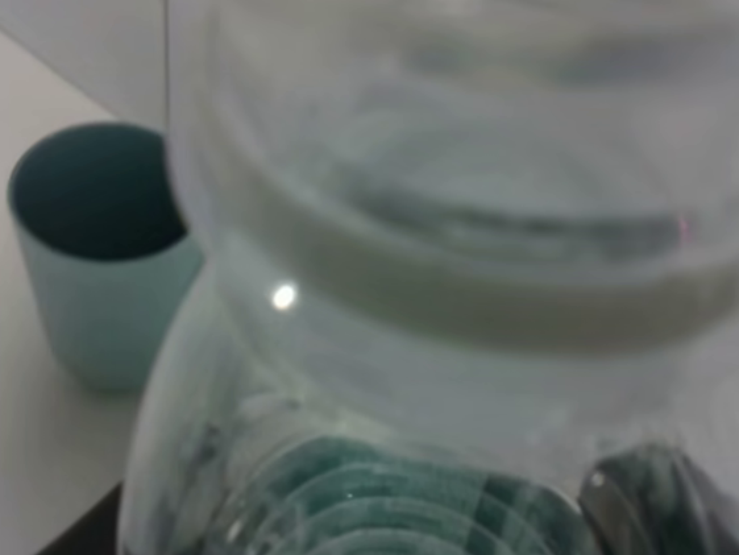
<question>Estimate depth: the point at <132, 193>.</question>
<answer>34.1 cm</answer>
<question>Find the depth of the point at <38, 495>.</question>
<answer>32.0 cm</answer>
<question>Is the point at <37, 360> in front of the point at <135, 293>, as seen from the camera? (Y/N)</question>
<answer>N</answer>
<question>In terms of distance from the camera, does the point at <33, 501> exceed the point at <83, 49>? (Y/N)</question>
<answer>N</answer>
<question>From the viewpoint of this shot, is the point at <32, 518> under 20 cm away? (Y/N)</question>
<answer>N</answer>
<question>How far off is the teal cup at <100, 251> from whoever took this picture?</question>
<answer>35.3 cm</answer>
